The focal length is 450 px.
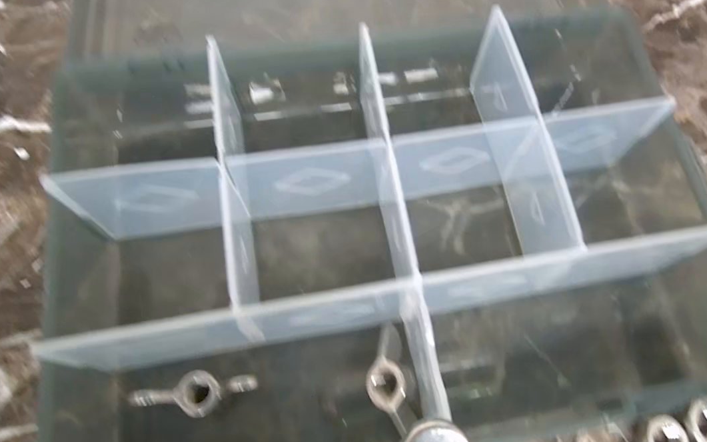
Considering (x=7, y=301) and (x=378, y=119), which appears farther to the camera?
(x=7, y=301)

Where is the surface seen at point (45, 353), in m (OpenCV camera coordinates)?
(-0.112, 0.046, 0.170)

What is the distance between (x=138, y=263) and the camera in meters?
0.242

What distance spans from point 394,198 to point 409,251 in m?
0.029

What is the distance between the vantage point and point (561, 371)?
0.216 meters

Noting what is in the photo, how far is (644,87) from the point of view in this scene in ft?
0.760

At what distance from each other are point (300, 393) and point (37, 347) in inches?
4.12

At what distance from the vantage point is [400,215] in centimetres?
18.9

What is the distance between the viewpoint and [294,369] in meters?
0.218

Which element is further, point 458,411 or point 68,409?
point 458,411

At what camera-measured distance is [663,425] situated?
19.6 centimetres

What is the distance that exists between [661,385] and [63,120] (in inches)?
12.45

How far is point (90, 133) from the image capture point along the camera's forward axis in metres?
0.247

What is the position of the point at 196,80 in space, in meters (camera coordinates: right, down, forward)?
(-0.079, -0.066, 0.250)

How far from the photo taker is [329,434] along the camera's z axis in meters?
0.206

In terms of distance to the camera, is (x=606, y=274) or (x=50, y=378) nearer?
(x=50, y=378)

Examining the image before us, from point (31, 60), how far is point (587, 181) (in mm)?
339
